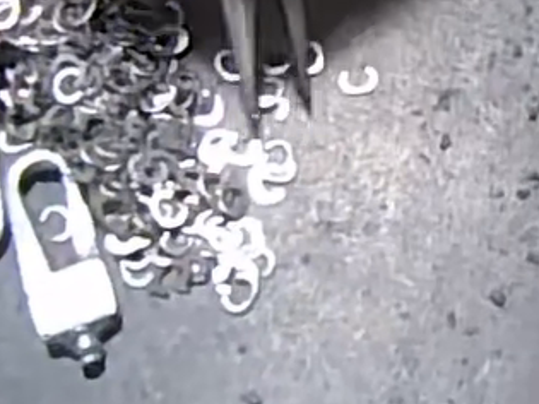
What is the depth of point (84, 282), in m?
0.190
